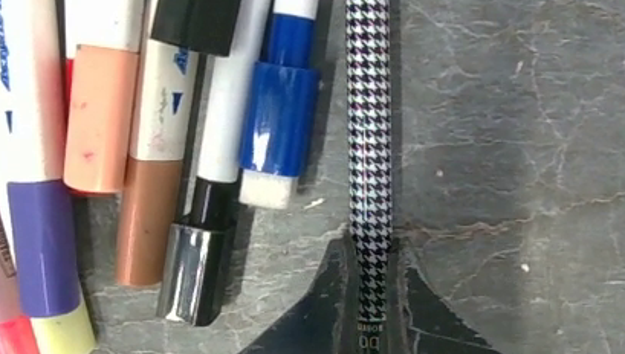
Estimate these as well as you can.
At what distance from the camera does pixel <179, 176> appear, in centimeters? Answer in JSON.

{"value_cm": 15.4}

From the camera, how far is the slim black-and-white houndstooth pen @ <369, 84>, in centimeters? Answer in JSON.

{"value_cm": 13.8}

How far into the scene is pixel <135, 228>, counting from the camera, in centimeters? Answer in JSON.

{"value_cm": 15.2}

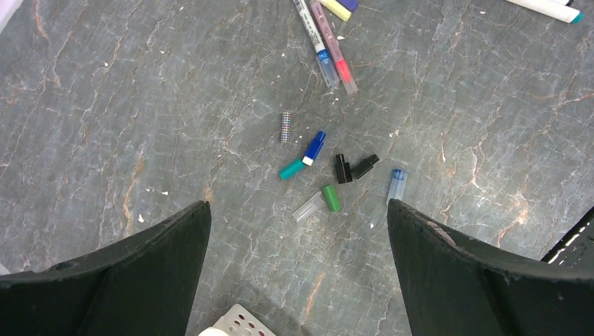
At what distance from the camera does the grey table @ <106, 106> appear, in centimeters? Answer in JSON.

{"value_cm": 39.0}

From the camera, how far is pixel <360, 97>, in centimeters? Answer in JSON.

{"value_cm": 35.1}

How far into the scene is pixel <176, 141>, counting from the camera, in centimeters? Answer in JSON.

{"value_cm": 37.8}

